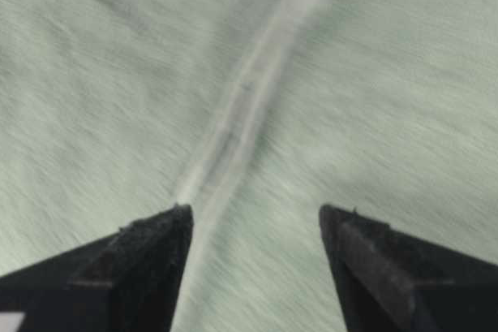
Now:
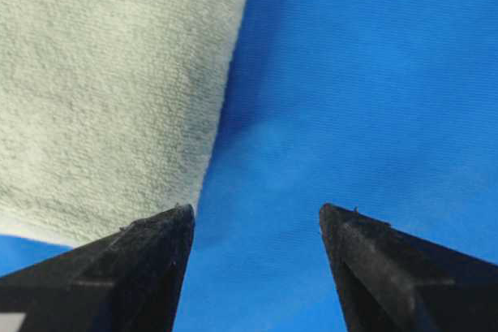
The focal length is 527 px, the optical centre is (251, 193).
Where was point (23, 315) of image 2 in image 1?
on the gripper
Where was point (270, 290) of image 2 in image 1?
out of view
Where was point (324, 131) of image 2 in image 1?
out of view
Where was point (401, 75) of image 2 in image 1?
out of view
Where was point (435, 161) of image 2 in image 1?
out of view
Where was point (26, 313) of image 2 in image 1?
on the gripper
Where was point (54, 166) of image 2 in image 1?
out of view
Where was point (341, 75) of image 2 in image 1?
out of view
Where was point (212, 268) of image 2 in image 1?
out of view
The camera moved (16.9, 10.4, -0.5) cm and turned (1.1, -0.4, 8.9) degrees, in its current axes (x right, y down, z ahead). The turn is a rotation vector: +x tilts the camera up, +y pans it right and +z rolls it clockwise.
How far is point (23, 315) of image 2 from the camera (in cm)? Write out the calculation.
In image 1: it moves with the camera, so can't triangulate
Depth by eye ≈ 7.9 cm
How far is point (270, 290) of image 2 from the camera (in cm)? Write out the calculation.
In image 1: out of view, so can't triangulate
Depth by eye ≈ 29.3 cm
